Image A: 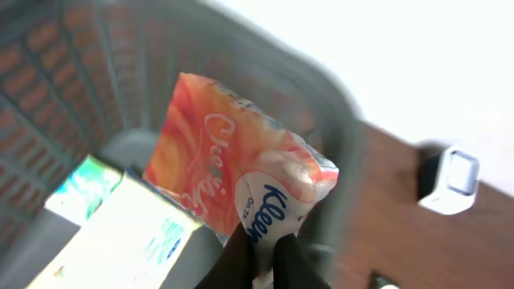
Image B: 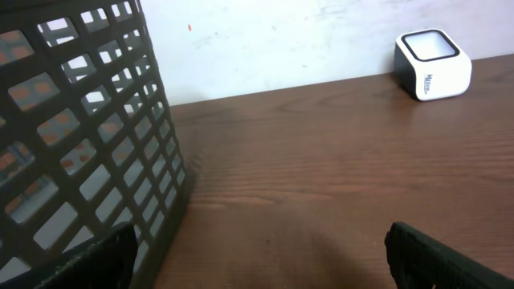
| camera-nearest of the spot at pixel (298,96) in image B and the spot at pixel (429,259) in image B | spot at pixel (429,259) in image B |
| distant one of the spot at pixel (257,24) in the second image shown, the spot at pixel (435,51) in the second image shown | spot at pixel (257,24) in the second image shown |
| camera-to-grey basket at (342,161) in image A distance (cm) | 23.8 |
